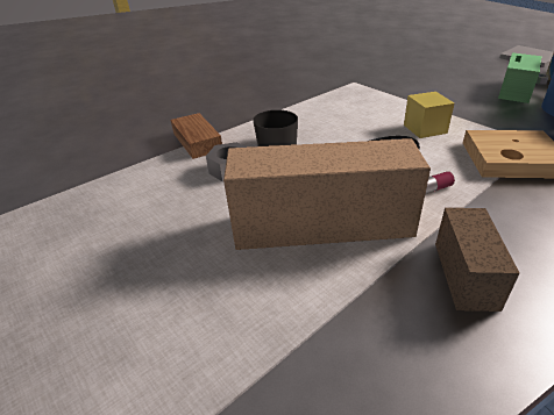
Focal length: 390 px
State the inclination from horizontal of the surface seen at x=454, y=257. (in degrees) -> 90 deg
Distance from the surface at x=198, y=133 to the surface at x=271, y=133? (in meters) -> 0.084 m
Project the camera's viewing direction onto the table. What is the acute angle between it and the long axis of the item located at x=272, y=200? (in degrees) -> 89 deg
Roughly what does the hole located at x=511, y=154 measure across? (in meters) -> 0.021 m
